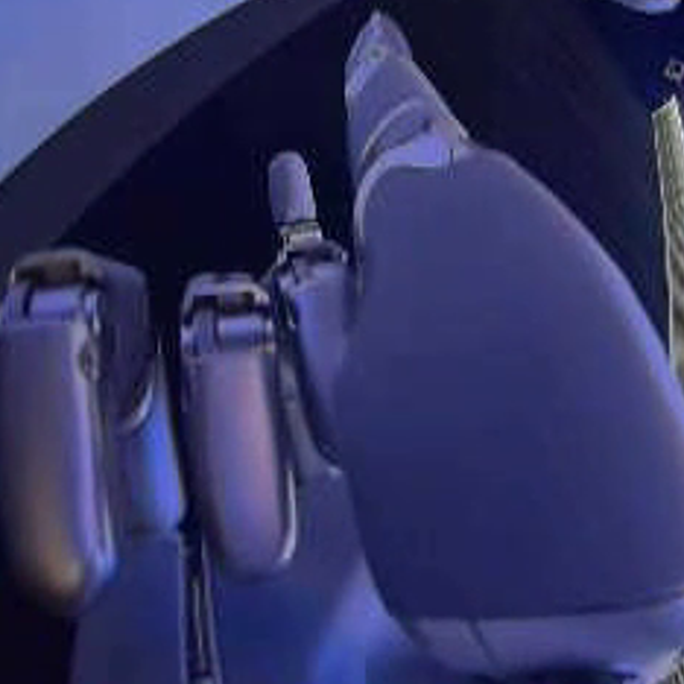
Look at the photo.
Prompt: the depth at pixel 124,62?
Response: About 198 mm from the camera.

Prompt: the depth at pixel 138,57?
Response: About 205 mm from the camera.

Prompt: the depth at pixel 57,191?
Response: About 232 mm from the camera.

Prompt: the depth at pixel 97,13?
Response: About 150 mm from the camera.

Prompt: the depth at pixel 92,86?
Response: About 186 mm from the camera.

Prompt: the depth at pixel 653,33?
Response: About 1427 mm from the camera.

